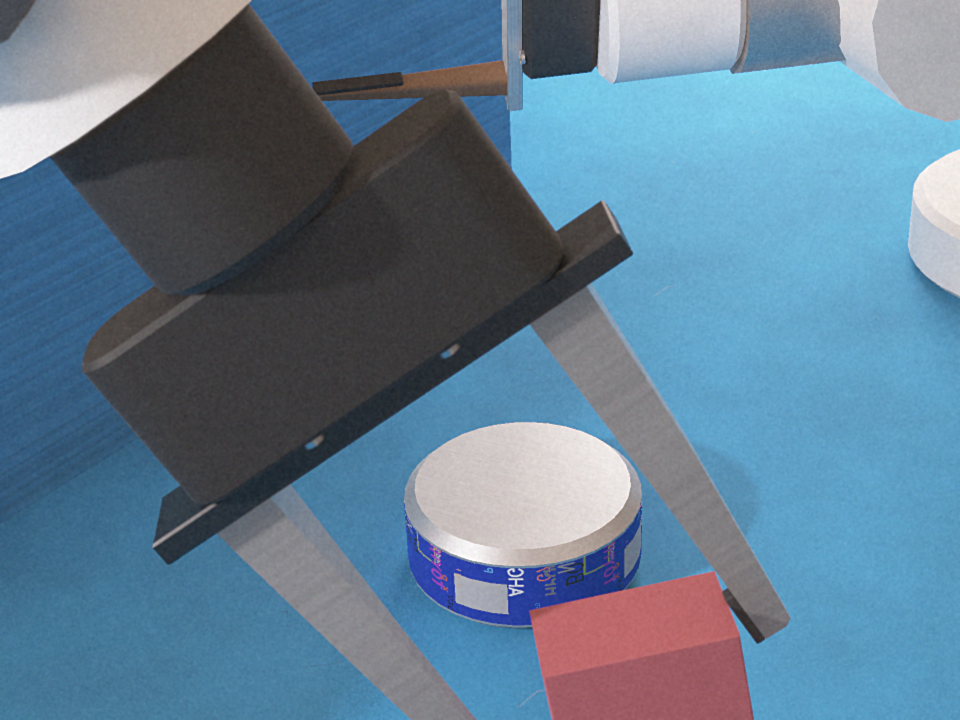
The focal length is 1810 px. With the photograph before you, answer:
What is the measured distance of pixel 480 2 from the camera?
2.734 ft

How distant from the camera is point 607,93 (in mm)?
1018

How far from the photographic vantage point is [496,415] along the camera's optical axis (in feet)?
2.445

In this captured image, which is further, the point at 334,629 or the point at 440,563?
the point at 440,563

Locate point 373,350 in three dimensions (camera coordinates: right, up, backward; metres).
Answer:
(-0.021, 0.002, -0.362)

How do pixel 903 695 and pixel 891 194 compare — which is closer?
pixel 903 695

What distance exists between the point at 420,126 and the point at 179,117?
0.049 metres

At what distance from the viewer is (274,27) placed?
73.1cm

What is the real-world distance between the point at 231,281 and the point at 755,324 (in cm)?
47.6

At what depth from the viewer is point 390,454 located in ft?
2.376

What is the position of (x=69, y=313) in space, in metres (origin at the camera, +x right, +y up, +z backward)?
(-0.157, 0.018, -0.690)

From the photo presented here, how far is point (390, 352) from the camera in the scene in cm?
36.2

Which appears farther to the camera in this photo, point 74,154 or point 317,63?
point 317,63

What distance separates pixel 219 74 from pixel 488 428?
0.353 m

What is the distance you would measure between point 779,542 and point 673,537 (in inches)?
1.53

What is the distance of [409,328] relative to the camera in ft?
1.183

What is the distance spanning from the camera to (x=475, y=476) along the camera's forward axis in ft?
2.129
